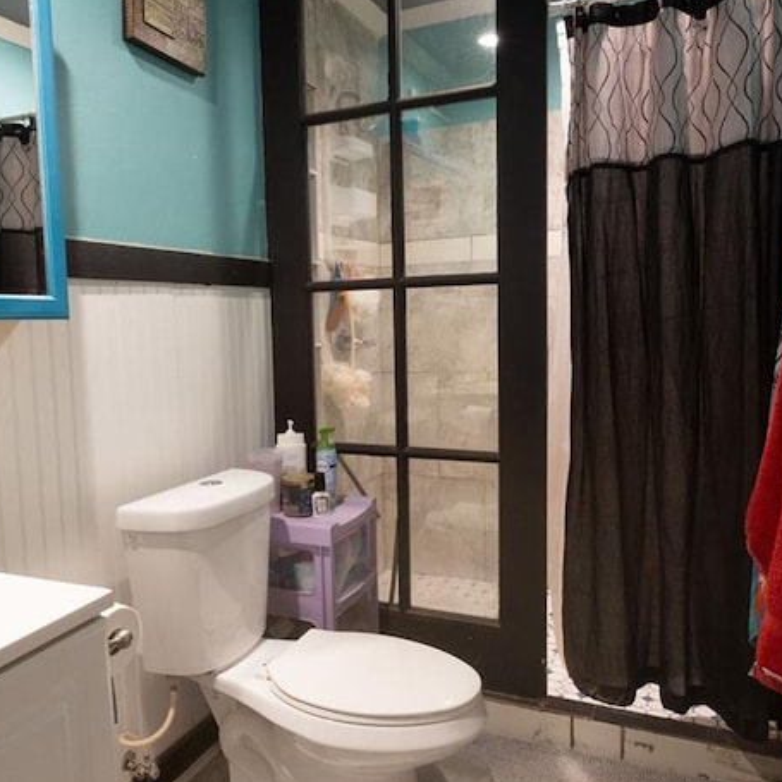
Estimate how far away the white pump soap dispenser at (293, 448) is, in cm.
196.5
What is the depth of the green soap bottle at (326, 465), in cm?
196.7
